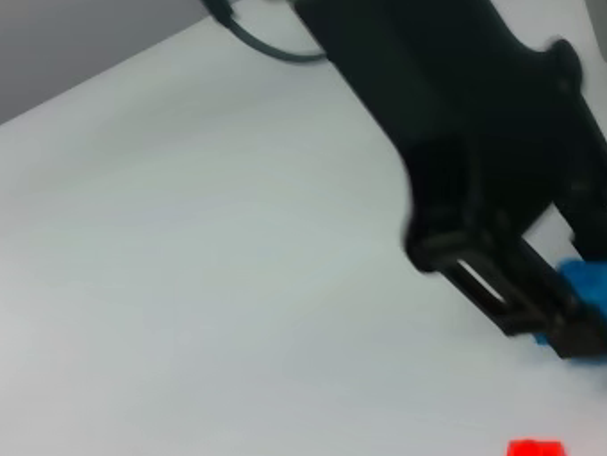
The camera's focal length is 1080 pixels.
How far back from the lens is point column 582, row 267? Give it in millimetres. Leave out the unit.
368

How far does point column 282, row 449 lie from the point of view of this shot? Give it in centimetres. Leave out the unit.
37.3

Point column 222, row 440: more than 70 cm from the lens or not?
nope

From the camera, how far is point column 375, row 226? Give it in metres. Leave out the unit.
0.455

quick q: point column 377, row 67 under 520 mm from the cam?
yep

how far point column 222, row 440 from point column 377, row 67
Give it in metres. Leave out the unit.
0.160

